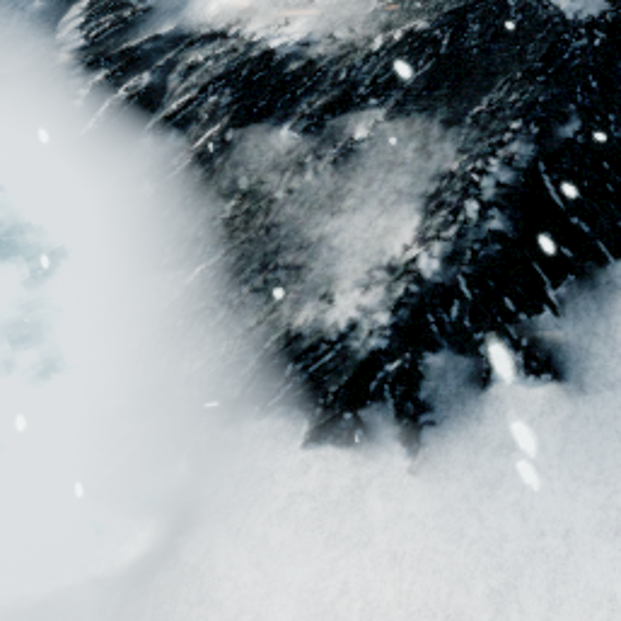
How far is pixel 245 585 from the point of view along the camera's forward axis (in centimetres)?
333

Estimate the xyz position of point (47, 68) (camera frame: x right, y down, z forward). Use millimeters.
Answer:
(-1703, -1650, 5484)

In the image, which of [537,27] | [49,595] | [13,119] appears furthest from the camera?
[13,119]

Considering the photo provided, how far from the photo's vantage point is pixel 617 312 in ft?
11.7

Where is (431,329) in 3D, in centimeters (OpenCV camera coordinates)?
(58, 8, 363)

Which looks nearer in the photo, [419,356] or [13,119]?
[419,356]

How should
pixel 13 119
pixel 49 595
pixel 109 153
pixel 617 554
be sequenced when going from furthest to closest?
pixel 13 119 → pixel 109 153 → pixel 49 595 → pixel 617 554

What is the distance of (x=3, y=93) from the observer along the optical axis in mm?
5481

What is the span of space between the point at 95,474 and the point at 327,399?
3.49 ft

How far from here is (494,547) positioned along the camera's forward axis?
3.17 meters

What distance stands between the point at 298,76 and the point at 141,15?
1.50 m

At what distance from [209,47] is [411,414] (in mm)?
2926

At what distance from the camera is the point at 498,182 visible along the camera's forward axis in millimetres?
3875

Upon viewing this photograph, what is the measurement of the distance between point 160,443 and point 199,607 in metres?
0.78

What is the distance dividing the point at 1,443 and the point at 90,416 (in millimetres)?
408

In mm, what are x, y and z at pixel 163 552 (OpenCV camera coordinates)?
(-541, 941, 3487)

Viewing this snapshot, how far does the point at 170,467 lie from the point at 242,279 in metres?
0.95

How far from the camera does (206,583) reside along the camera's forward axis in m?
3.36

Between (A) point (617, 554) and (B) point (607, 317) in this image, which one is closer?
(A) point (617, 554)

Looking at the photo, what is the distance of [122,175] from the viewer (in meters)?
4.86

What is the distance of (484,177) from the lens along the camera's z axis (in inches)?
153

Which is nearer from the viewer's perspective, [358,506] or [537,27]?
[358,506]

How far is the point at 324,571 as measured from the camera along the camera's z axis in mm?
3278
